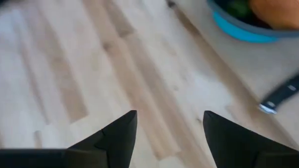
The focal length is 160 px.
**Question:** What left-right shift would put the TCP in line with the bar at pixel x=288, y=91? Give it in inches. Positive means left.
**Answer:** -7

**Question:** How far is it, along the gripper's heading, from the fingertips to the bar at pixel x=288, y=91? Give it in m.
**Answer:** 0.13

